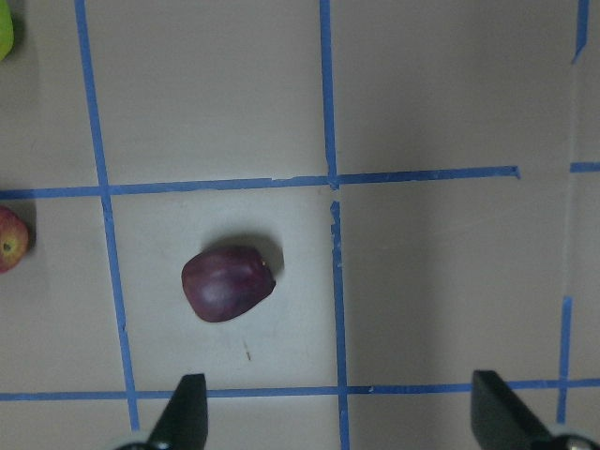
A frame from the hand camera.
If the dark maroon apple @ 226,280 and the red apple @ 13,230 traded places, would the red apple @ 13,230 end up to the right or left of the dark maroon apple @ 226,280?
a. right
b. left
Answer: a
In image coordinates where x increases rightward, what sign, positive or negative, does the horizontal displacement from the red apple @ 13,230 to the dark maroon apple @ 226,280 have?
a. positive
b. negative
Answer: a
